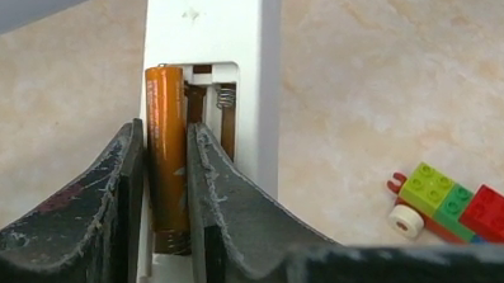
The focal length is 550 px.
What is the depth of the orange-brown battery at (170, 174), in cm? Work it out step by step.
Actual span ≈ 4.8 cm
Opposite edges: (165, 66), (174, 253)
Span in pixels = √((174 - 165)² + (253 - 66)²) = 187 px
Depth = focal length × actual span / span in pixels = 550 × 4.8 / 187 = 14.1 cm
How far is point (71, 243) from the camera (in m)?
0.075
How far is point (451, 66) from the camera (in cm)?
59.1
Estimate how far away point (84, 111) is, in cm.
60.1
